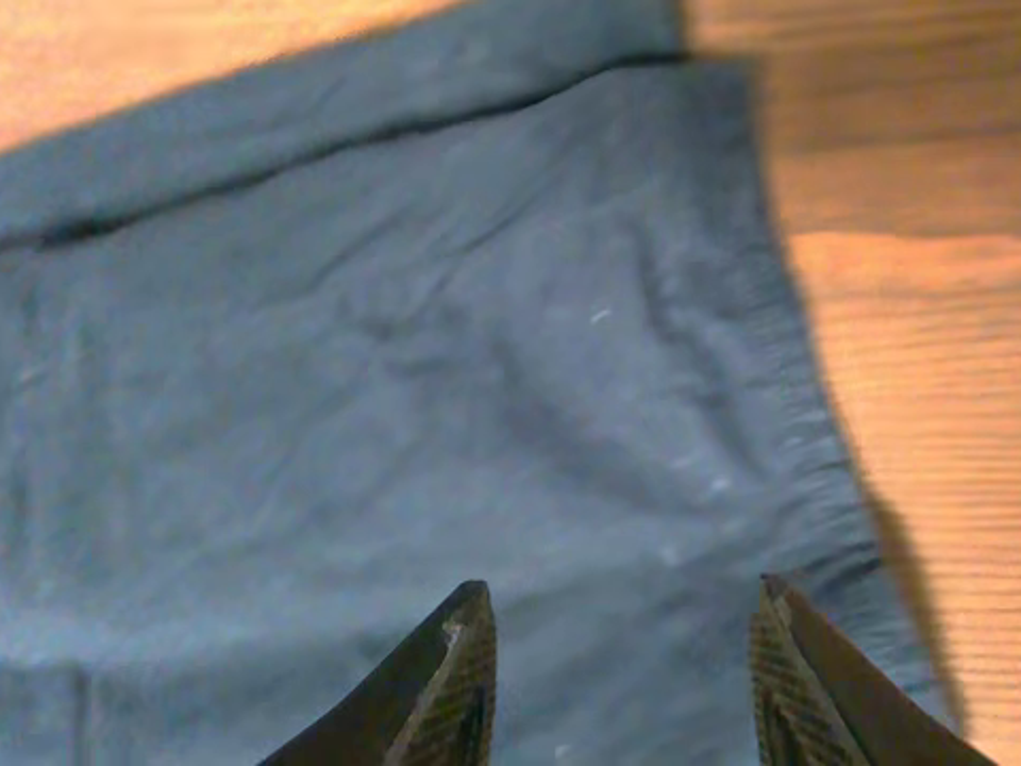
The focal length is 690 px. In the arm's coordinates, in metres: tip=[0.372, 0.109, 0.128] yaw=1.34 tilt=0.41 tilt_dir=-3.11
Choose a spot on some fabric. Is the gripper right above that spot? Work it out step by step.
Fabric: at (375, 332)
Going straight down, the gripper lands at: (665, 469)
Offset right in the picture ≈ -0.102 m
Offset up in the picture ≈ 0.046 m
Picture right, in the arm's axes = (cos(yaw), sin(yaw)) = (cos(1.34), sin(1.34)) = (0.229, 0.973)
Picture up, in the arm's axes = (-sin(yaw), cos(yaw)) = (-0.973, 0.229)
Move = offset right · picture right + offset up · picture up = -0.102 · (0.229, 0.973) + 0.046 · (-0.973, 0.229) = (-0.068, -0.089) m
New position = tip + move = (0.372, 0.109) + (-0.068, -0.089) = (0.304, 0.020) m
Length of the move = √((-0.068)² + (-0.089)²) = 0.112 m
Lined up (within 0.02 m)? 0.112 ≥ 0.02, so no
